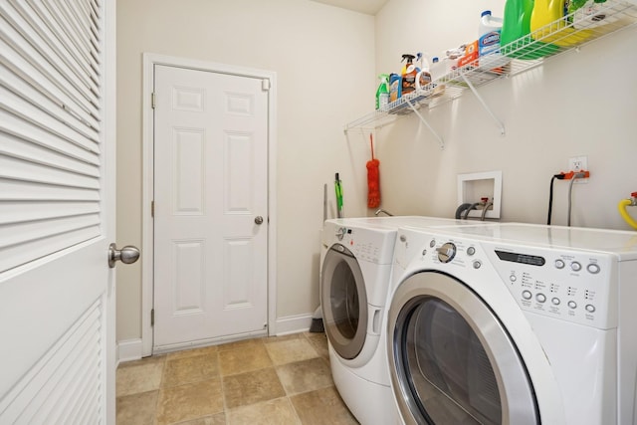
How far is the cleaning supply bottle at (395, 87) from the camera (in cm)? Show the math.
Endpoints: (395, 73), (394, 101)
True size ≈ 18.5 cm
Size in the image = √((395 - 394)² + (101 - 73)²) = 28 px
Focal length ≈ 300 px
Depth = focal length · true size / size in the image = 300 · 18.5 / 28 = 198.2 cm
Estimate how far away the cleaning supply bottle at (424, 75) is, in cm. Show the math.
Endpoints: (423, 53), (421, 92)
True size ≈ 22.8 cm
Size in the image = √((423 - 421)² + (92 - 53)²) = 39 px
Depth = focal length · true size / size in the image = 300 · 22.8 / 39 = 175.4 cm
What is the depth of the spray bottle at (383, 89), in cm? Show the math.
Endpoints: (383, 74), (381, 109)
True size ≈ 24.5 cm
Size in the image = √((383 - 381)² + (109 - 74)²) = 35 px
Depth = focal length · true size / size in the image = 300 · 24.5 / 35 = 210.0 cm
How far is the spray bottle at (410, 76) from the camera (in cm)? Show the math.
Endpoints: (409, 53), (409, 93)
True size ≈ 25.1 cm
Size in the image = 93 - 53 = 40 px
Depth = focal length · true size / size in the image = 300 · 25.1 / 40 = 188.2 cm
